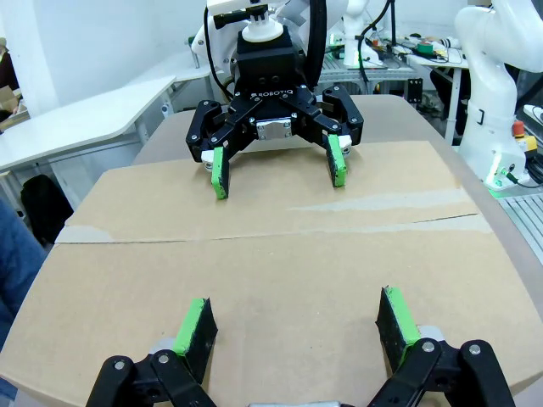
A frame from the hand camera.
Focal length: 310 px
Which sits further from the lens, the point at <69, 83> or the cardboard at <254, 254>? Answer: point at <69, 83>
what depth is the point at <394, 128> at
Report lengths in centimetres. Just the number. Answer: 53.9
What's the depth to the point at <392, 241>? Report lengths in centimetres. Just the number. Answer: 18.5
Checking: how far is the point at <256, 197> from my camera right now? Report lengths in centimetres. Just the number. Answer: 23.7
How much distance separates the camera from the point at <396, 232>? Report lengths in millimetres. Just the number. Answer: 191
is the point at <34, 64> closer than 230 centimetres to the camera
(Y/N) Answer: Y.
